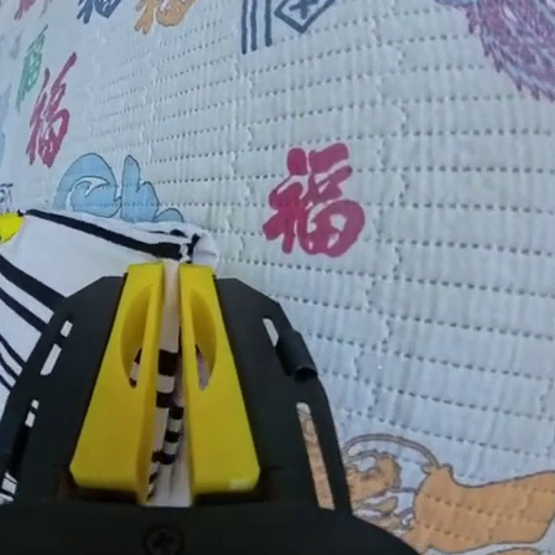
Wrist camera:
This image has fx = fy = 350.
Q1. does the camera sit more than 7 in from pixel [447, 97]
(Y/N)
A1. N

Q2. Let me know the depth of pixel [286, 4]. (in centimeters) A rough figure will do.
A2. It's 15 cm away.

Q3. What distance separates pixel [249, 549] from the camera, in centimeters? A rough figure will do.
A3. The camera is 4 cm from pixel [249, 549].

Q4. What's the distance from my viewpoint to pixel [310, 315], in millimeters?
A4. Close to 149 mm.

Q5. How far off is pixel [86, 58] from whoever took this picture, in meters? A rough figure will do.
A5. Roughly 0.23 m from the viewpoint.

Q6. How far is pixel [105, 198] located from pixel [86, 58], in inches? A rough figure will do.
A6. 6 in

